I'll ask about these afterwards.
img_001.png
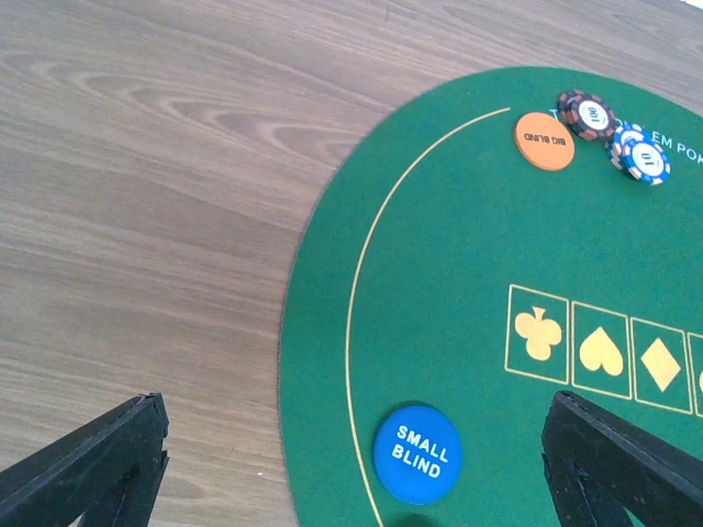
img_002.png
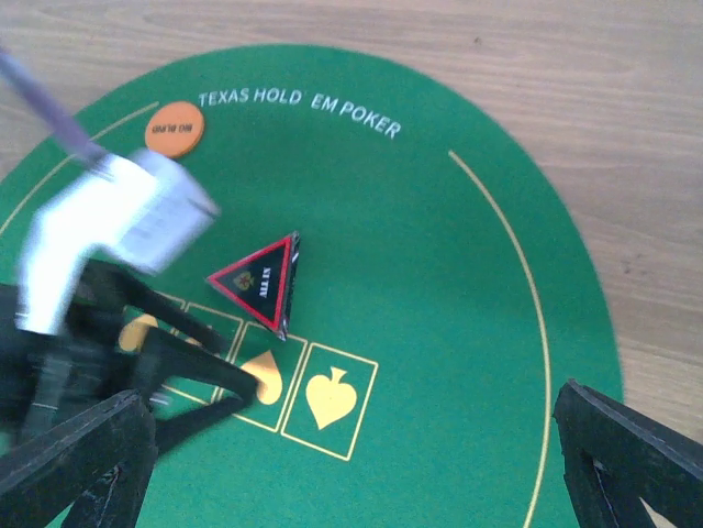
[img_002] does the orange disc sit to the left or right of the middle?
left

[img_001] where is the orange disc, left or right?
right

